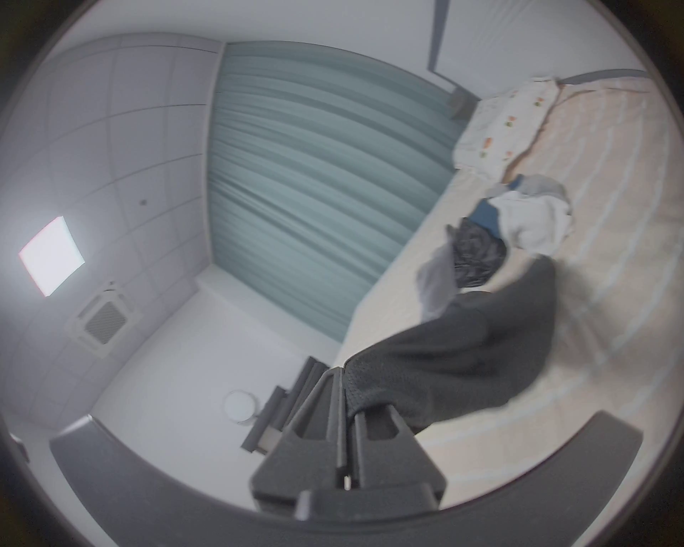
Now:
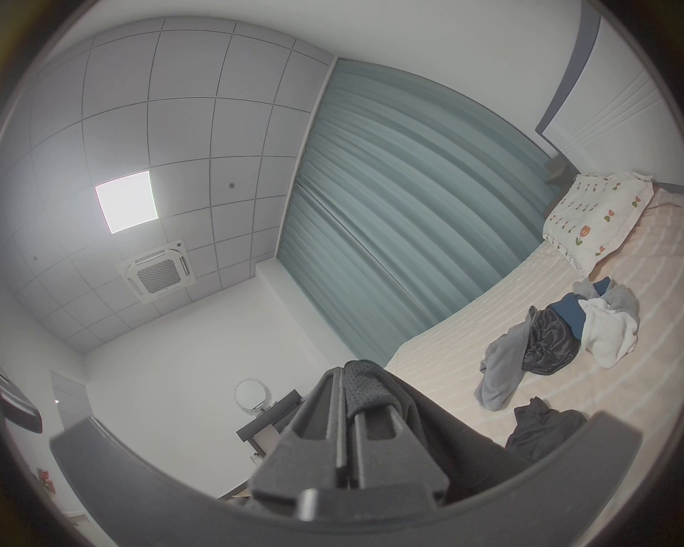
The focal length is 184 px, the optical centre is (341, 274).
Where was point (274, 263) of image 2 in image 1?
[213, 269]
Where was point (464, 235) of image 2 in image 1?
[382, 186]
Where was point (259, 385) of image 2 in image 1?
[244, 394]
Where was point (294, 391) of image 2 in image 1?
[277, 387]
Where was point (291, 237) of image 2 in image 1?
[221, 237]
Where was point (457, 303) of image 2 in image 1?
[394, 253]
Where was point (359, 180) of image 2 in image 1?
[269, 159]
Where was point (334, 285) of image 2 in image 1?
[277, 271]
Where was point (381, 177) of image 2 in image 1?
[290, 150]
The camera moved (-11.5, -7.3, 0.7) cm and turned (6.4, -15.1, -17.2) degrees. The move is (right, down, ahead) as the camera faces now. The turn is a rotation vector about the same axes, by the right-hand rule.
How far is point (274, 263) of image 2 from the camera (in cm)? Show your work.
Same point in image 1: (213, 269)
Lens distortion: too large to triangulate
Estimated depth ≈ 346.1 cm
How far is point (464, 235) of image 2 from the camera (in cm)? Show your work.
Same point in image 1: (382, 186)
Lens distortion: too large to triangulate
Estimated depth ≈ 130.4 cm
